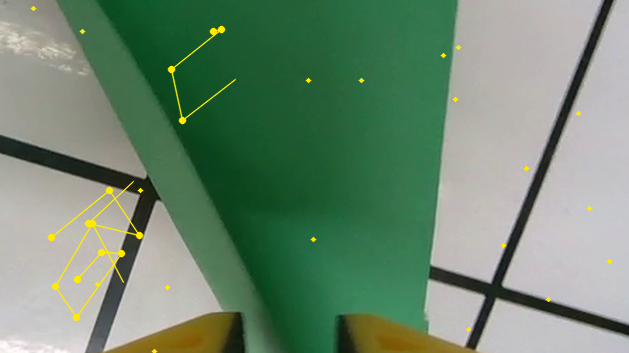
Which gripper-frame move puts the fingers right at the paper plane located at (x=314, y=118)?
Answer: 0.6 centimetres right, then 1.7 centimetres up, then 5.1 centimetres forward
